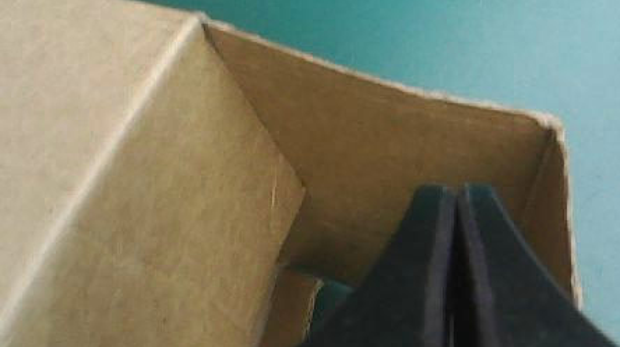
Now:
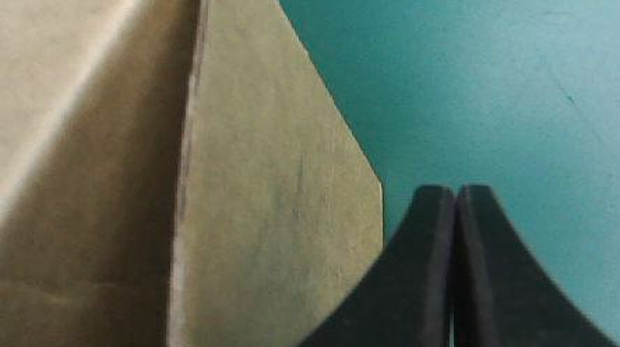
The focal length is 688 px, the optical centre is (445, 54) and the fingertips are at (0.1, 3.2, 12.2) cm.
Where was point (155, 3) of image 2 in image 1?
[168, 80]
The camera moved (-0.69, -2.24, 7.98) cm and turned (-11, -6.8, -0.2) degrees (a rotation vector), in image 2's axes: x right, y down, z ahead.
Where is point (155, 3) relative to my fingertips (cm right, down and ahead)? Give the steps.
Match in image 1: (168, 80)
Lens distortion: small
With the camera's turn undone = (168, 80) rotated by (11, 6.8, 0.2) degrees = (257, -52)
Disparity in x = 257 - 155 = 102 px
Pixels from centre = 257 - 445 = -188 px
Depth = (focal length · move right - pixels from centre · move ahead) / disparity = (688 · (-0.69) - (-188) · 7.98) / 102 = (-474.72 - (-1500.24)) / 102 = 1025.52 / 102 = 10.1 cm
Right of the camera = (x - centre x) · depth / focal length = (155 - 445) · 10.1 / 688 = -4.3 cm
Down from the camera = (y - centre y) · depth / focal length = (3 - 54) · 10.1 / 688 = -0.7 cm
Offset = (right, down, depth) - fingertips = (-4.3, -0.7, 10.1) - (0.1, 3.2, 12.2) = (-4.4, -3.9, -2.1) cm
Would closing now pinch that exact spot? no
